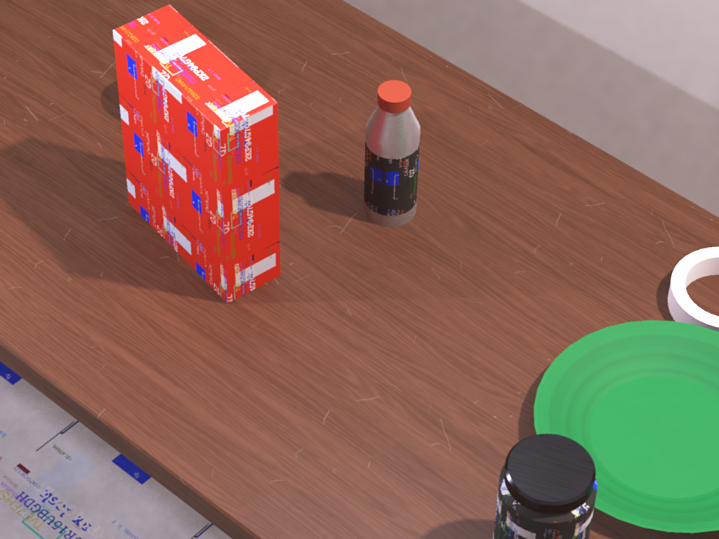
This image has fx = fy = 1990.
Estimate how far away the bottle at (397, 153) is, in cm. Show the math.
Real size: about 4.9 cm
Edges: (365, 152), (418, 154)
Size in the image = sqrt((418 - 365)^2 + (154 - 152)^2) = 53 px
Depth = focal length * real size / size in the image = 1990 * 4.9 / 53 = 184.0 cm
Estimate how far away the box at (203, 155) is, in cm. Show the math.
Real size: about 24.3 cm
Edges: (191, 24), (216, 291)
Size in the image = sqrt((216 - 191)^2 + (291 - 24)^2) = 268 px
Depth = focal length * real size / size in the image = 1990 * 24.3 / 268 = 180.4 cm
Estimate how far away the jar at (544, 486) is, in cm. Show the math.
Real size: about 7.5 cm
Edges: (498, 486), (596, 486)
Size in the image = 596 - 498 = 98 px
Depth = focal length * real size / size in the image = 1990 * 7.5 / 98 = 152.3 cm
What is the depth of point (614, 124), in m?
2.328
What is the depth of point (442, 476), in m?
1.663
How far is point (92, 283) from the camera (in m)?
1.809
